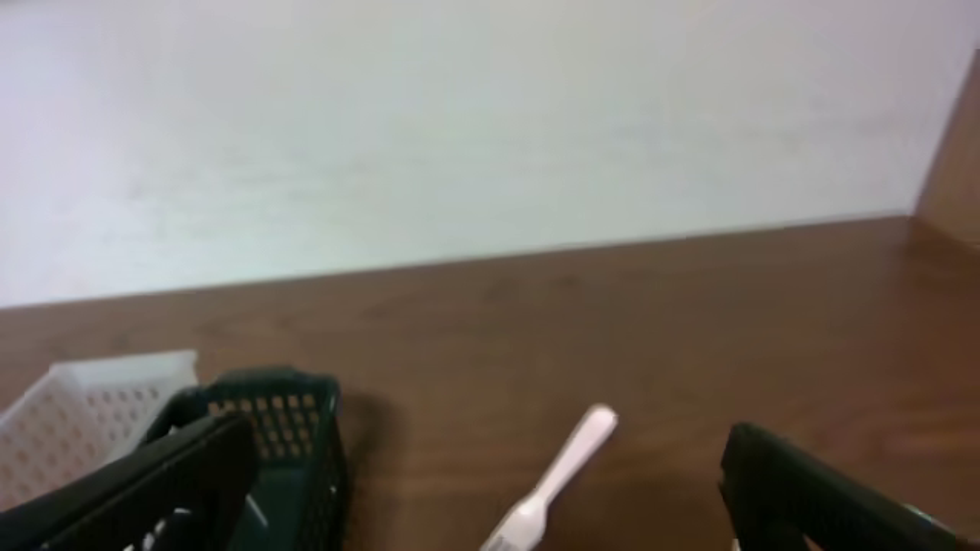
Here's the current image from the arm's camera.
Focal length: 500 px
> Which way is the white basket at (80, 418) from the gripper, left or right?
Left
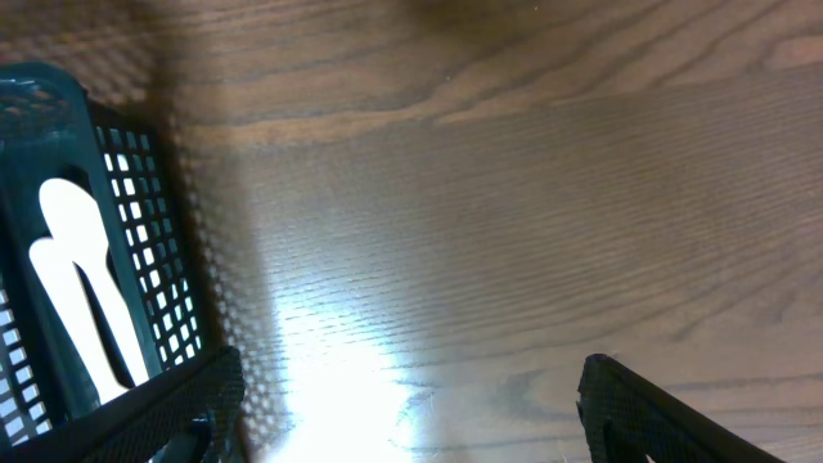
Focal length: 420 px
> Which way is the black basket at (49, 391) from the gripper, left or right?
Left
